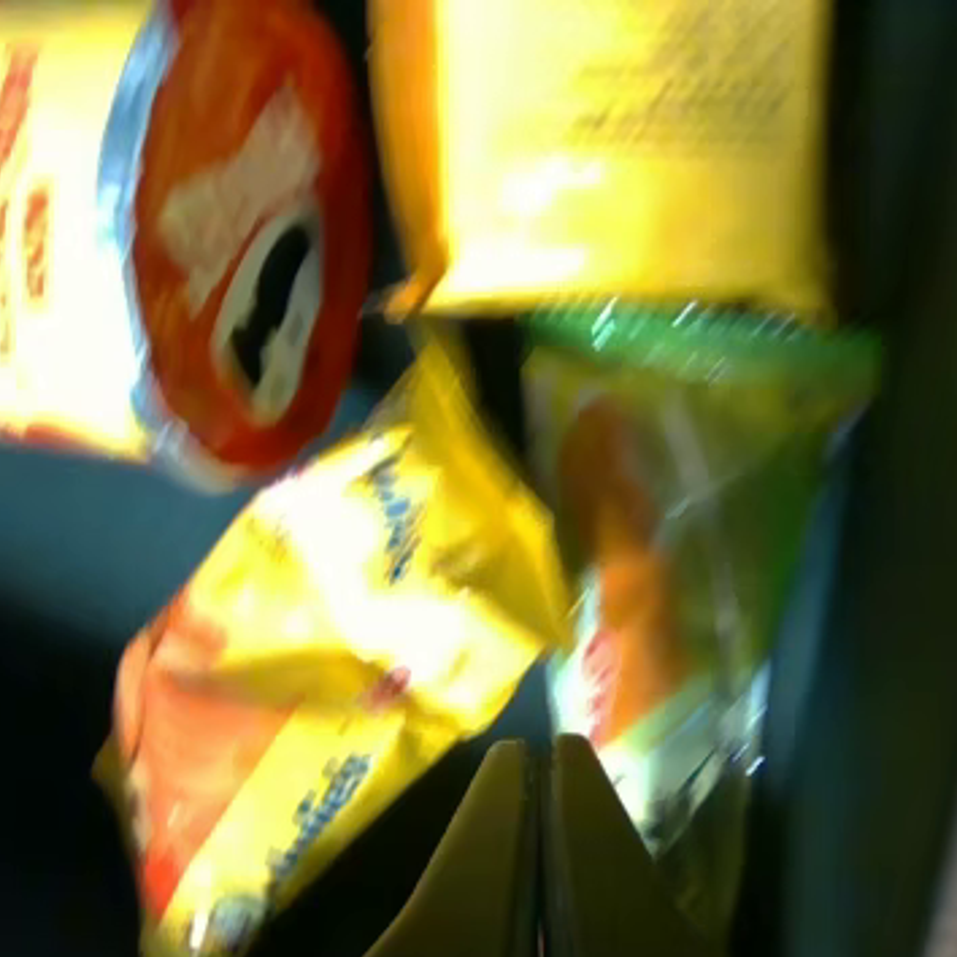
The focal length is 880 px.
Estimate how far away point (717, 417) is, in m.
0.13
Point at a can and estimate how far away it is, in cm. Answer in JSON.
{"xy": [22, 231], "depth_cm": 9.6}
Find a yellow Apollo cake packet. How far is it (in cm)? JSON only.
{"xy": [352, 633], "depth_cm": 12.9}
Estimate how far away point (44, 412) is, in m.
0.10
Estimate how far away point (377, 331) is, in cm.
15.1
